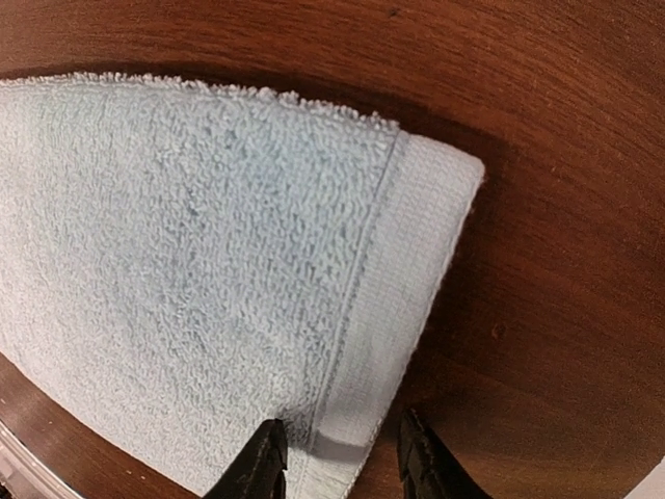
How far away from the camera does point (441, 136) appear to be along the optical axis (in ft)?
0.225

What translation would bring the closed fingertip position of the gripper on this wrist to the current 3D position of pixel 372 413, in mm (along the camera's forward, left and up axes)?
(-7, -8, 11)

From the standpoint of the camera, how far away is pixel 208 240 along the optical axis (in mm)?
82

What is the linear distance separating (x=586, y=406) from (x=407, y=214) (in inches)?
3.14

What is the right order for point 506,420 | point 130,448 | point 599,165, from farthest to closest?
point 130,448, point 506,420, point 599,165

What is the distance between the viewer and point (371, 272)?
0.073m

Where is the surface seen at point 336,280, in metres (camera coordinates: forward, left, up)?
(0.076, 0.000, -0.007)

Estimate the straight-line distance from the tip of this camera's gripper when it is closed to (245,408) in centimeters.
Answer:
3.0

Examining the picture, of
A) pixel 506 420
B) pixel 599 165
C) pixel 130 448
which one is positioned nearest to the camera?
pixel 599 165

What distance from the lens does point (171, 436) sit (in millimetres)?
113

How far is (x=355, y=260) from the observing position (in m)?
0.073

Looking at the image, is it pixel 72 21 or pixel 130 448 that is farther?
pixel 130 448

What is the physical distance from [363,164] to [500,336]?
52mm

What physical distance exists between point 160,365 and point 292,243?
66 millimetres

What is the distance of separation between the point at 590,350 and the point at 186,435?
13.4cm

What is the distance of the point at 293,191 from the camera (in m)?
0.072

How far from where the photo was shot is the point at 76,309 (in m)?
0.107

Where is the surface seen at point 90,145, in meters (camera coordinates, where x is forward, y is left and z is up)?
(0.084, 0.073, 0.030)

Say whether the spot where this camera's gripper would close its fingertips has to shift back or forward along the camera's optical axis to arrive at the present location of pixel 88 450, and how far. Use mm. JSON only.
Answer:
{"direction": "forward", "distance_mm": 62}

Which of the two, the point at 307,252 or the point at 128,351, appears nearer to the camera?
the point at 307,252

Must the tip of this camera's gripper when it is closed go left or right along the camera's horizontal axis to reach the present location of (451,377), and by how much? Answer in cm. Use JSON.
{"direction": "right", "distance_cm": 2.8}

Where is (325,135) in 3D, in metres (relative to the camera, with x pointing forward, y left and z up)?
(0.067, 0.002, 0.022)

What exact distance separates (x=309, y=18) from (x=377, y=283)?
2.38 inches

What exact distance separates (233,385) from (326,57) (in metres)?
0.089

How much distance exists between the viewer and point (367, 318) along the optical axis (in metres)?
0.077

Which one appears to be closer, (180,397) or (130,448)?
(180,397)

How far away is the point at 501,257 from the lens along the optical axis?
7.3 centimetres
